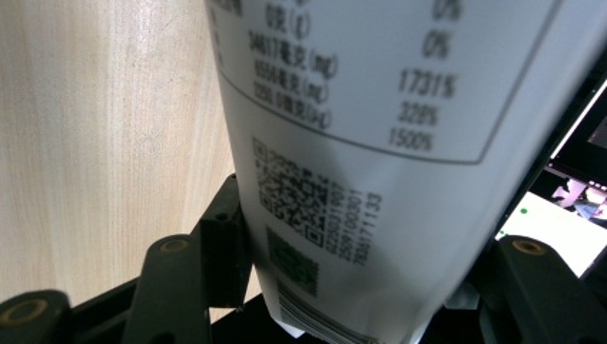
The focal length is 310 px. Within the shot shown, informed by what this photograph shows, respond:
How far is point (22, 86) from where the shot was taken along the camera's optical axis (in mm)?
131

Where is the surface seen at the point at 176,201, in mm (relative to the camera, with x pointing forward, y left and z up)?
(223, 91, -21)

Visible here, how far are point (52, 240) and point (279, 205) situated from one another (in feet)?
0.568

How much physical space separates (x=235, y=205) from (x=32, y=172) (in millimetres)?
129

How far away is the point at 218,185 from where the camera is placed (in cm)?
24.6

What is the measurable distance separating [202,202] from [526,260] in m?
0.217

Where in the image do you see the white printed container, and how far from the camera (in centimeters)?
[358, 144], 4.9 centimeters

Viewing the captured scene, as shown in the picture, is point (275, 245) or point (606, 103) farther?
point (606, 103)

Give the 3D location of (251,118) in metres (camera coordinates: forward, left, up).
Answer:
(0.056, 0.009, 0.010)

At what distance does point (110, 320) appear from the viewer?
0.064m

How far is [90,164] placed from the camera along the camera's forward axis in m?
0.167

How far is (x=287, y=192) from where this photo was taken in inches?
2.42

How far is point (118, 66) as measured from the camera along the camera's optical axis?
0.505ft

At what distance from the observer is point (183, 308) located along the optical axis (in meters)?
0.054

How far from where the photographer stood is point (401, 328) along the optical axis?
78 millimetres

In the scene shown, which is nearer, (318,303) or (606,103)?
(318,303)

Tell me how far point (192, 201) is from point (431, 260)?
0.204 meters

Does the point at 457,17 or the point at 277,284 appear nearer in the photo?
the point at 457,17
